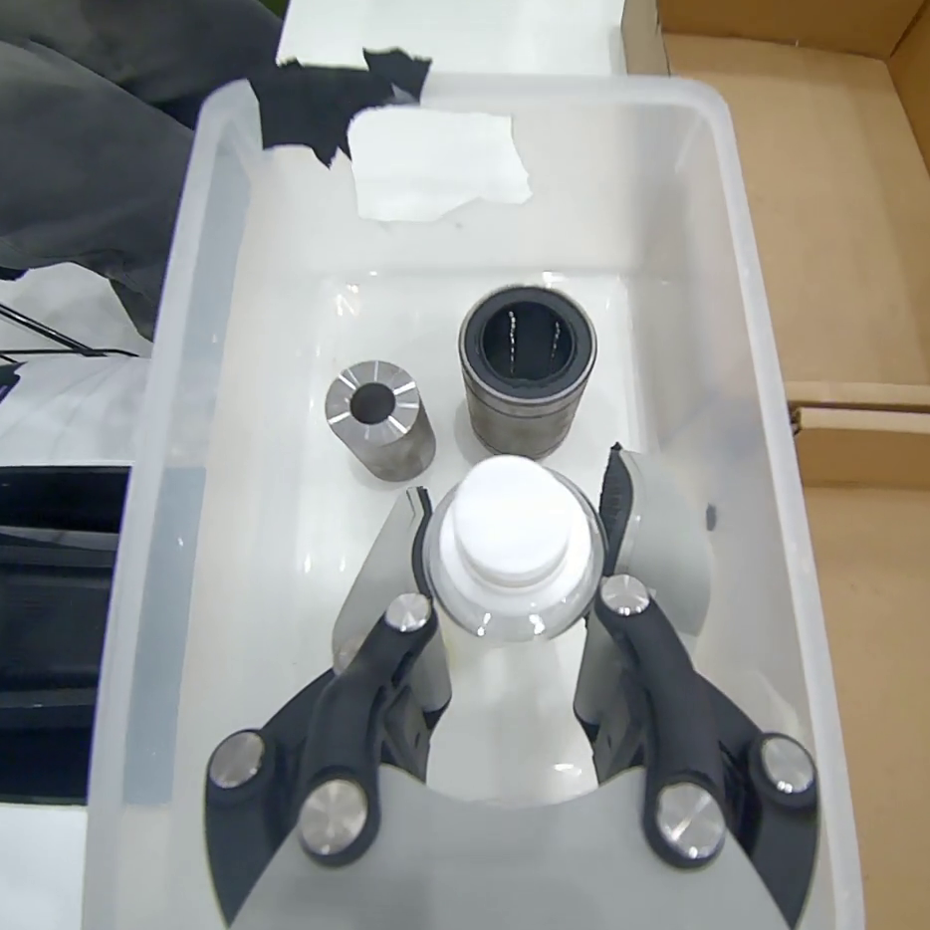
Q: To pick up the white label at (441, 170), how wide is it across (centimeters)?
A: The white label at (441, 170) measures 4.4cm across.
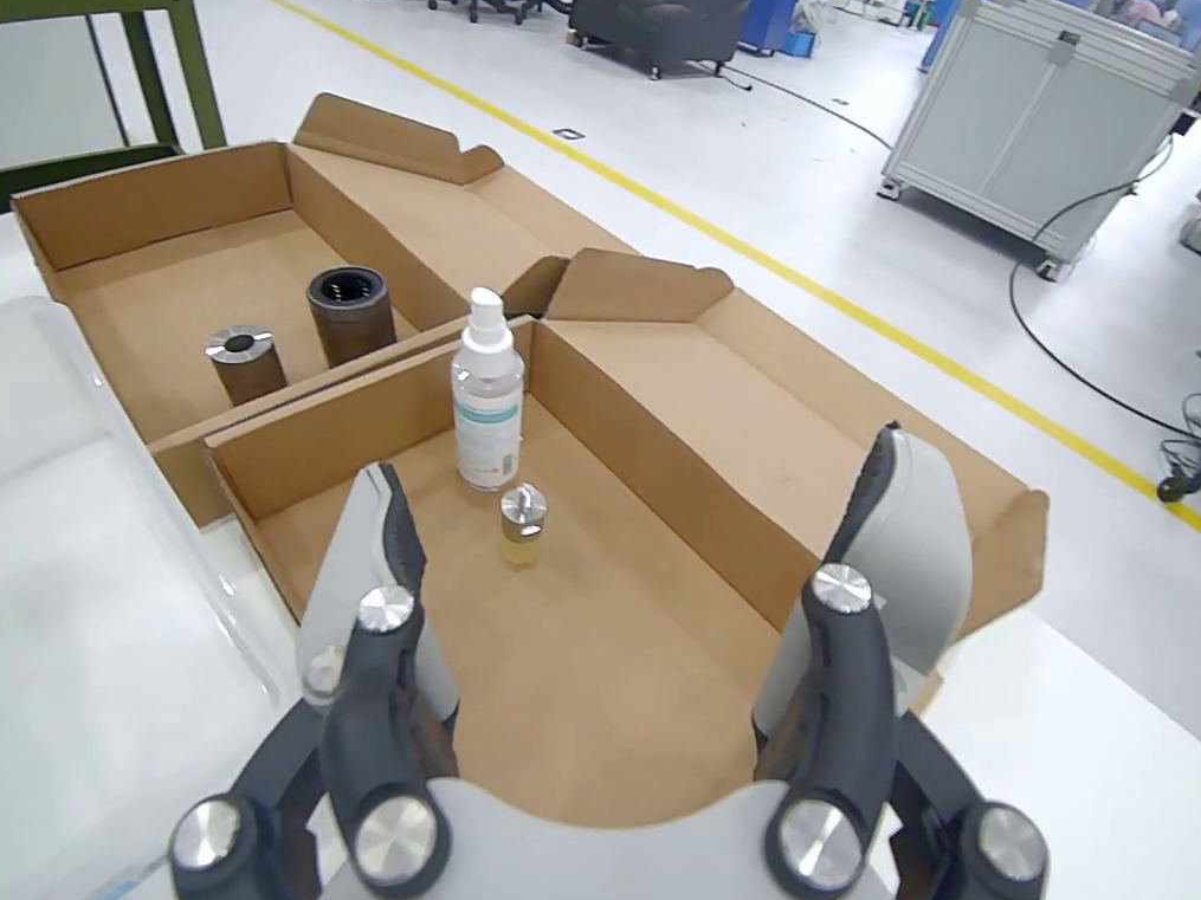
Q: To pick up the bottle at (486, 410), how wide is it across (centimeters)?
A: The bottle at (486, 410) measures 3.9cm across.
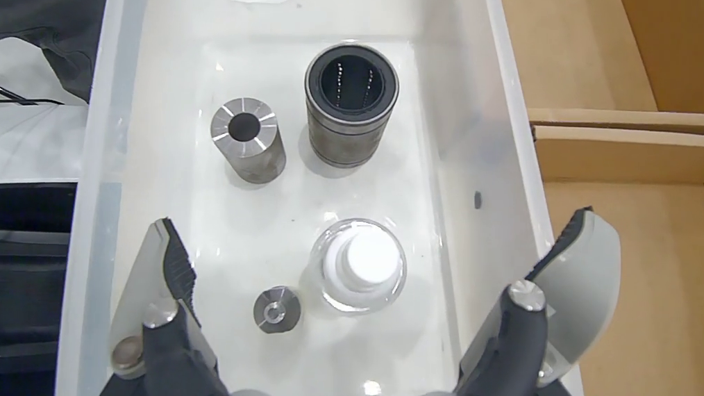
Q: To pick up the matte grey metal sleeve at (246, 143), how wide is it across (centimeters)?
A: The matte grey metal sleeve at (246, 143) measures 3.6cm across.
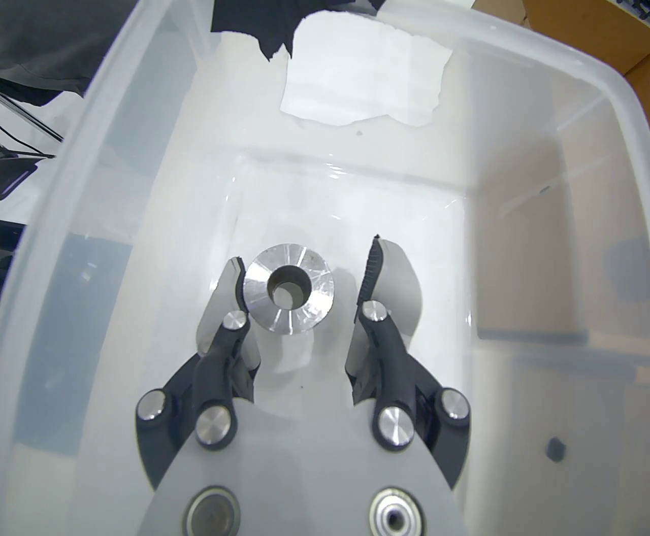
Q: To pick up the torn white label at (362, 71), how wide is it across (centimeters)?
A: The torn white label at (362, 71) measures 4.7cm across.
